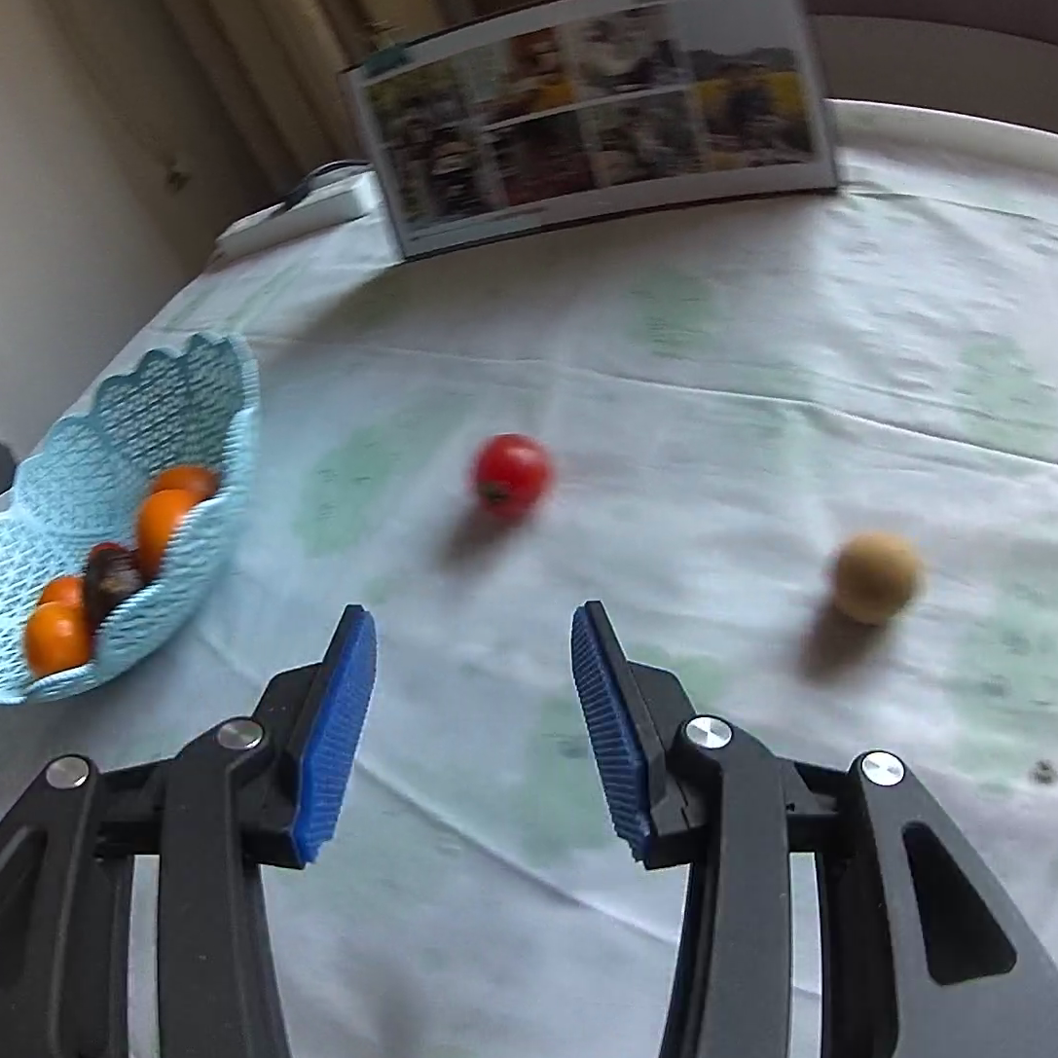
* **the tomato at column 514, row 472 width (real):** 2.8 cm
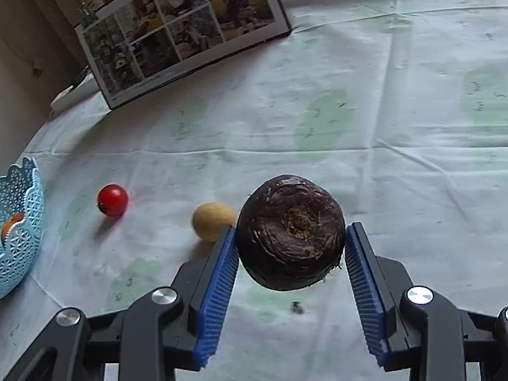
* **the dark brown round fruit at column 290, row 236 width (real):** 4.1 cm
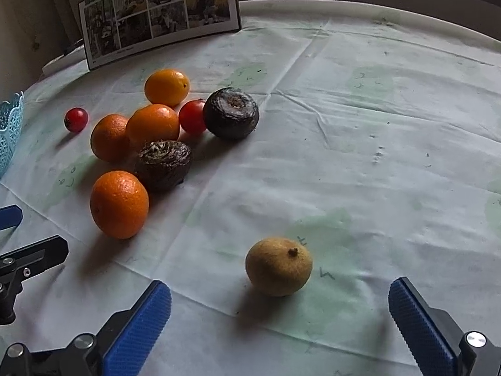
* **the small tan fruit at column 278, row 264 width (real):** 2.8 cm
